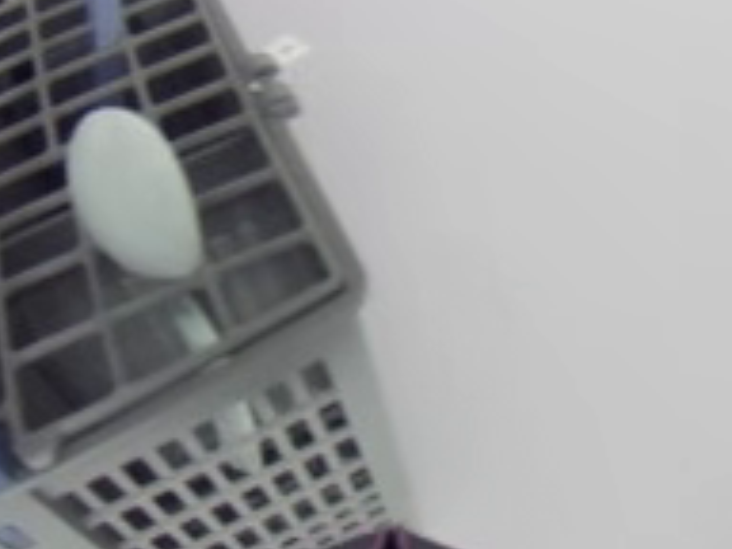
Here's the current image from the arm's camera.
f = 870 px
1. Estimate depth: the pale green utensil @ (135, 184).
I'd estimate 138mm.
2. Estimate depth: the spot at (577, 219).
I'd estimate 290mm.
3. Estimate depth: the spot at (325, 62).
I'd estimate 364mm.
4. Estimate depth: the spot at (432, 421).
I'd estimate 254mm.
